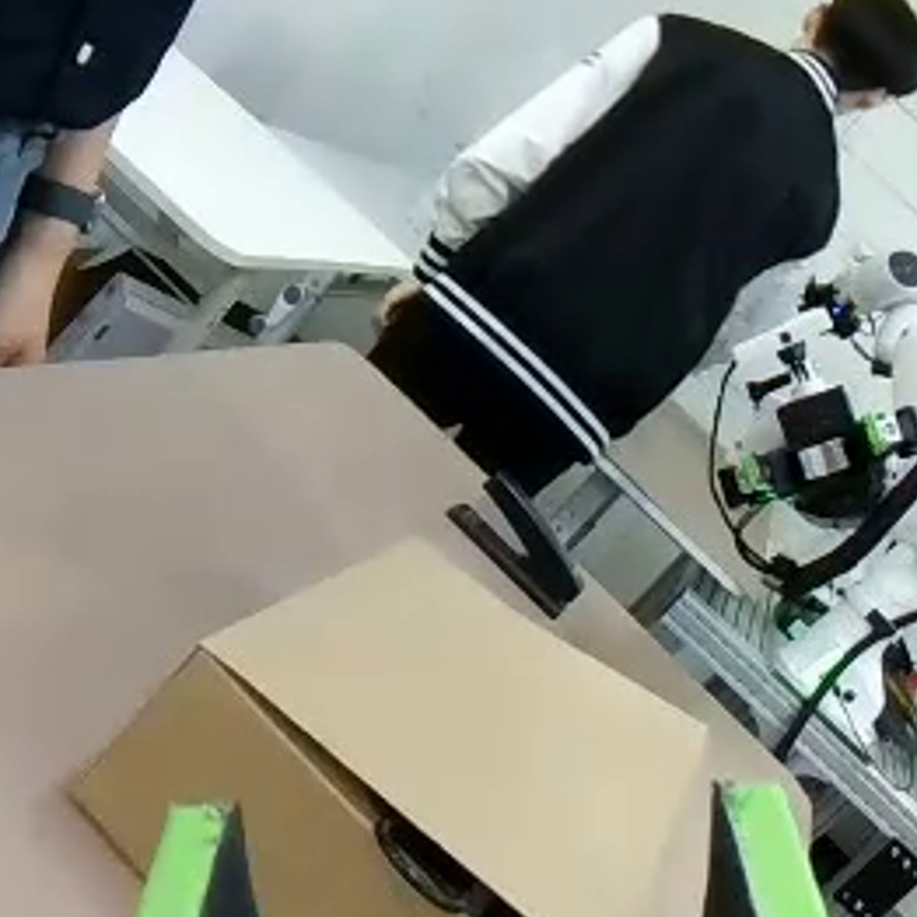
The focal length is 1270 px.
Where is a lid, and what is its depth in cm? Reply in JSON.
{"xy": [530, 757], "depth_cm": 52.1}
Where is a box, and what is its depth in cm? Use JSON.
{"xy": [404, 733], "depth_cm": 46.6}
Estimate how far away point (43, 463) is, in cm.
62.8
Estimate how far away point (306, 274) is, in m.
1.358
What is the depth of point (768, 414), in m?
0.903
